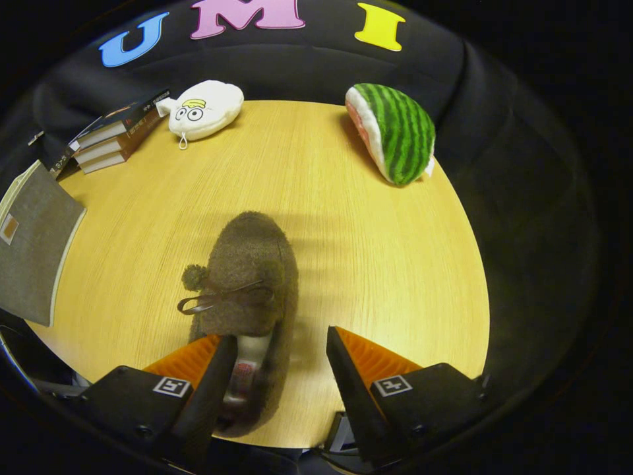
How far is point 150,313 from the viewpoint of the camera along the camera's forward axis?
0.579 feet

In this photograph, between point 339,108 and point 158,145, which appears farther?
point 339,108

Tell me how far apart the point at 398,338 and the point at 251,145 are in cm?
41.1

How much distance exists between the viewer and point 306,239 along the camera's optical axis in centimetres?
25.6

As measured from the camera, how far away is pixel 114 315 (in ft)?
0.529

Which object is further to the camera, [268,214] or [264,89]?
[264,89]

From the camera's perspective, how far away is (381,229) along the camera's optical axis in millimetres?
279

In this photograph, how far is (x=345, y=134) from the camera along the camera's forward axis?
0.412 m

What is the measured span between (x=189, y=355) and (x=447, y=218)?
384 millimetres

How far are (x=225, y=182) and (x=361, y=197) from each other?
0.202 meters

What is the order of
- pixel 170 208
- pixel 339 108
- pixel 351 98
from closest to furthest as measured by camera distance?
pixel 170 208 < pixel 351 98 < pixel 339 108

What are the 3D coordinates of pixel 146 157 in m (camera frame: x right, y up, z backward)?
(-0.351, 0.205, -0.323)

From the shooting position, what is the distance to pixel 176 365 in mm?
75

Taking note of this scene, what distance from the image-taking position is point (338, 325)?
20.4 centimetres

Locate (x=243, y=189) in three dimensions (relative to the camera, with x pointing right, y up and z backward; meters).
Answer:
(-0.102, 0.079, -0.289)

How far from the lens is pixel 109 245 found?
210 millimetres

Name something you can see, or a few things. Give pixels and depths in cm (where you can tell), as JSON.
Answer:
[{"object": "fuzzy brown shoe", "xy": [249, 264]}, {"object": "watermelon-slice plush", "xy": [396, 132], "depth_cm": 27.2}, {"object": "round wooden table", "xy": [360, 251], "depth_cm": 25.7}, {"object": "white plush toy", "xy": [205, 109], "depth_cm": 30.0}]

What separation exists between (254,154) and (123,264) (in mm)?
291
